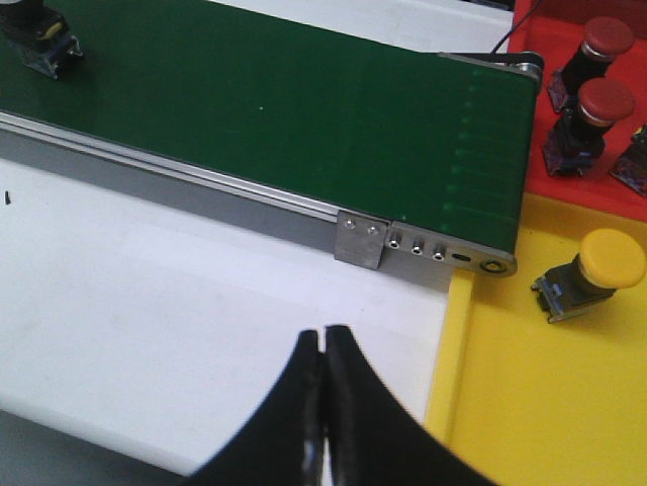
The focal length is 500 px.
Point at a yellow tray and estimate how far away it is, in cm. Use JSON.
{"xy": [538, 402], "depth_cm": 32.6}
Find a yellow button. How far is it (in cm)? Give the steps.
Pixel: (612, 257)
Endpoints: (613, 229), (613, 288)
Apparent size = 288 - 229 = 59 px
True size ≈ 3.7 cm
Depth = focal length * true size / apparent size = 500 * 3.7 / 59 = 31.4 cm
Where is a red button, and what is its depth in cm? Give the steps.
Pixel: (608, 34)
Endpoints: (584, 35), (633, 35)
Apparent size = 633 - 584 = 49 px
True size ≈ 3.6 cm
Depth = focal length * true size / apparent size = 500 * 3.6 / 49 = 36.7 cm
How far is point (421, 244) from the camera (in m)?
0.312
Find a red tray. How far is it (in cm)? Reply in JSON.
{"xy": [553, 30], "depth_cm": 49.7}
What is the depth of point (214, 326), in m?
0.348
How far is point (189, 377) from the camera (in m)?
0.332
